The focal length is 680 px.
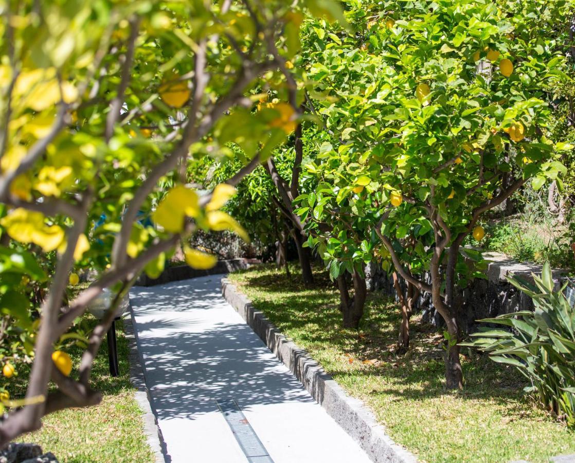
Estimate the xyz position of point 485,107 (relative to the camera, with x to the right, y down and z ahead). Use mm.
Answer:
(1286, -802, 4387)

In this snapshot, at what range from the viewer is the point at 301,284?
37.5 ft

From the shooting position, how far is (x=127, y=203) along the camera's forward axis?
2.40 m

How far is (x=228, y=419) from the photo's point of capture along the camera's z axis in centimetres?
568

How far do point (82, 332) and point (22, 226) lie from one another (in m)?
0.75

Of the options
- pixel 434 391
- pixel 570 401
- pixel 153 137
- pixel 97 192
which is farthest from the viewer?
pixel 434 391

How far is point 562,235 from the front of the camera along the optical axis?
6.81 m

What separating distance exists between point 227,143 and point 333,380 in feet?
8.49

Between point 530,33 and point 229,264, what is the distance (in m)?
9.92

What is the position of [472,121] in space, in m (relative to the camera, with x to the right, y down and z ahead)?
(1.16, -0.69, 4.25)

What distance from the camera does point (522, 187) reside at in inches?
384

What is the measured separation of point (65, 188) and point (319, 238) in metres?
4.61

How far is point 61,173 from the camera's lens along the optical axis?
1703 millimetres

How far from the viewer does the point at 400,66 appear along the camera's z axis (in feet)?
18.7

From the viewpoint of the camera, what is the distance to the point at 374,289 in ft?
33.8

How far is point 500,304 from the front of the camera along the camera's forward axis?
6434 mm

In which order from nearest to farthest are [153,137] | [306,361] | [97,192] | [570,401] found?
[97,192] → [153,137] → [570,401] → [306,361]

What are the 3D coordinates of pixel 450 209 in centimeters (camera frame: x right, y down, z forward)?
(117, -16, 485)

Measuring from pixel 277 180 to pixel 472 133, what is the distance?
3559 millimetres

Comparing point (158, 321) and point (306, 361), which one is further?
point (158, 321)

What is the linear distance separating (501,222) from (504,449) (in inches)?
217

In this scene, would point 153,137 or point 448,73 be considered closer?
point 153,137
